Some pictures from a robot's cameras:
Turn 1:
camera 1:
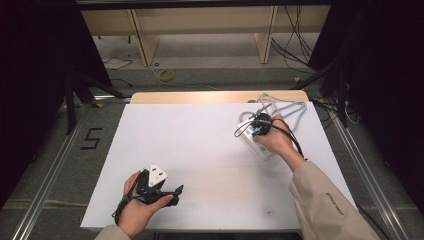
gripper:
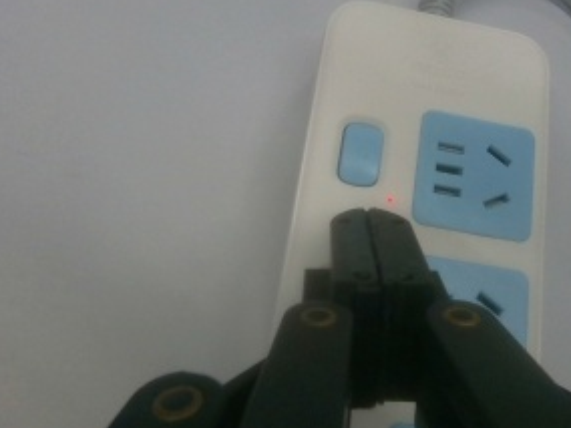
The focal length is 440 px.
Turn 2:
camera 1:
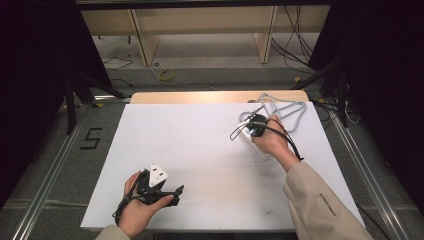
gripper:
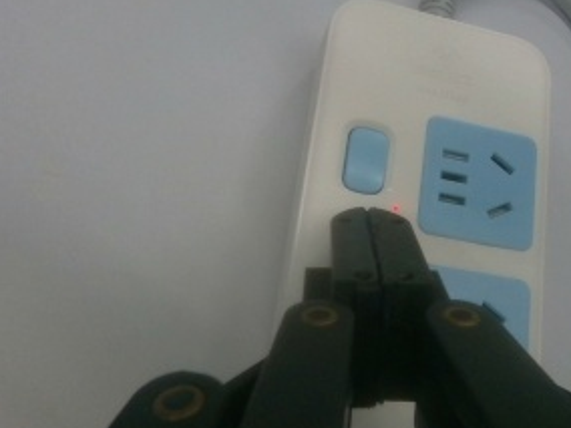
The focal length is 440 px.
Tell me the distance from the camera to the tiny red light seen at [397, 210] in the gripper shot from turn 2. Approximately 11.8 centimeters.
